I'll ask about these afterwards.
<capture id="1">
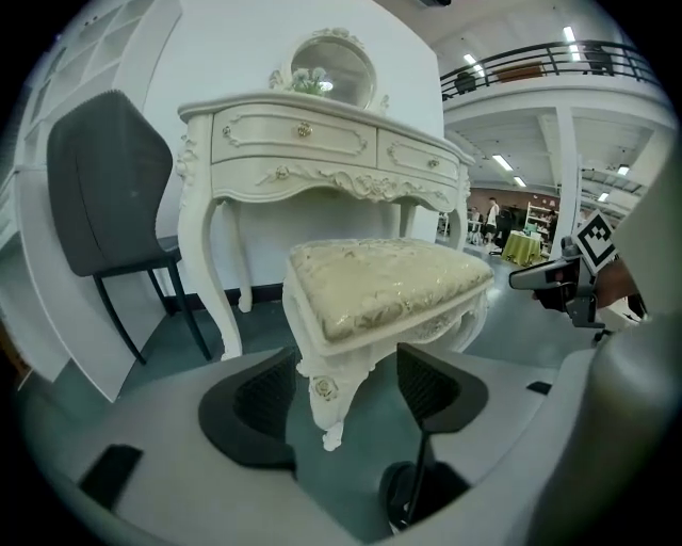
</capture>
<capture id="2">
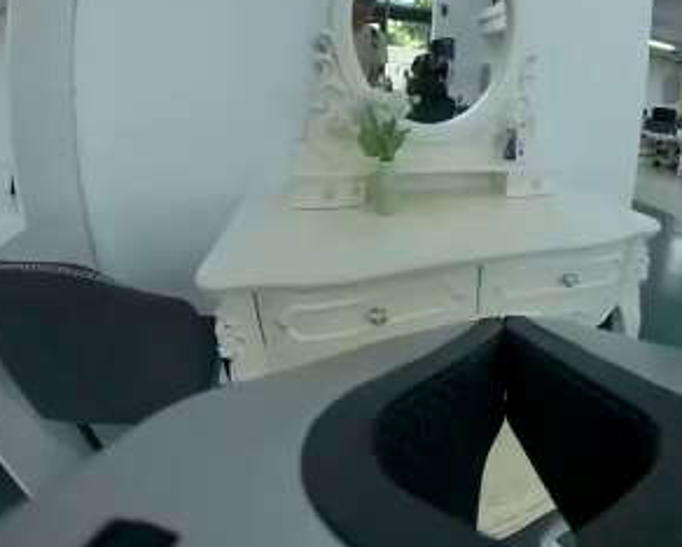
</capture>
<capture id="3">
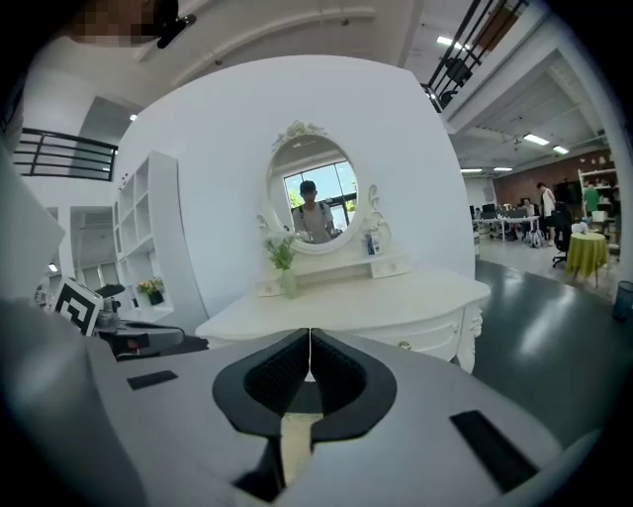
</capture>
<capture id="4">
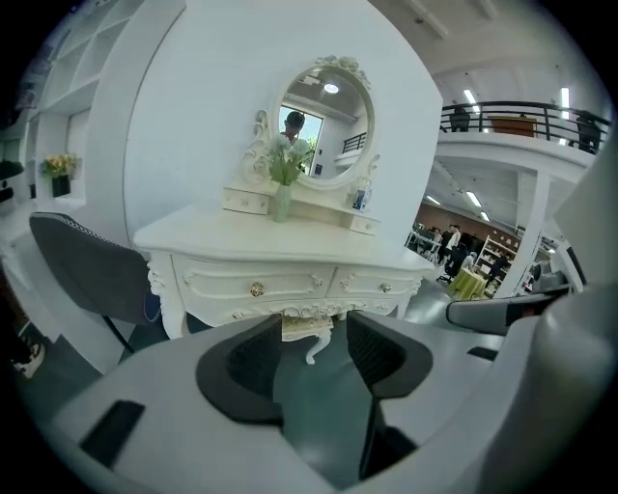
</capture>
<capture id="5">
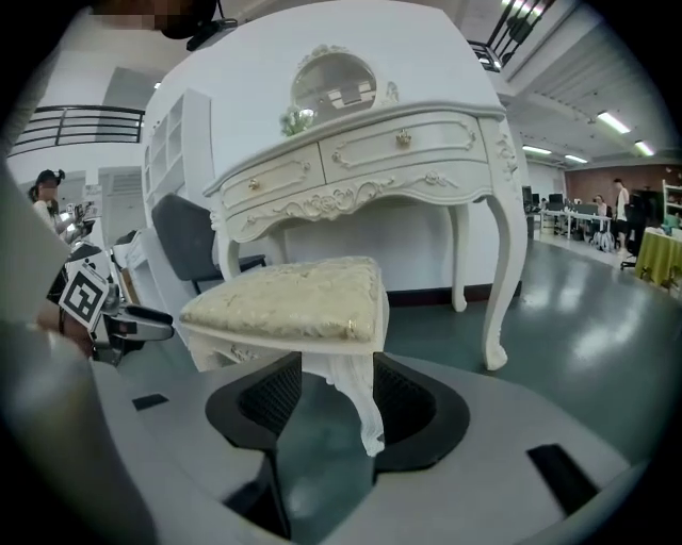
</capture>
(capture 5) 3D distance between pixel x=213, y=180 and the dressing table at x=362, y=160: 51 cm
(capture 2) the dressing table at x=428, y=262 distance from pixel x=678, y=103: 620 cm
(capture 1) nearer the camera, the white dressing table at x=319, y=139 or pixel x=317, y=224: the white dressing table at x=319, y=139
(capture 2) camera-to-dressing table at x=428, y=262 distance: 61 cm
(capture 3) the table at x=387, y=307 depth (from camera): 37 cm
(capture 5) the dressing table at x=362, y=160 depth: 33 cm
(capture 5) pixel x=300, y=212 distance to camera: 41 cm
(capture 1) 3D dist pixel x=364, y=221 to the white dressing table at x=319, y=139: 60 cm
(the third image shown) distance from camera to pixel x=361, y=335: 35 cm
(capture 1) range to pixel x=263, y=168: 28 cm
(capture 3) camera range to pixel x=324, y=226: 73 cm
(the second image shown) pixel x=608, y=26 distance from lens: 71 cm
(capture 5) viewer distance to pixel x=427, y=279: 78 cm
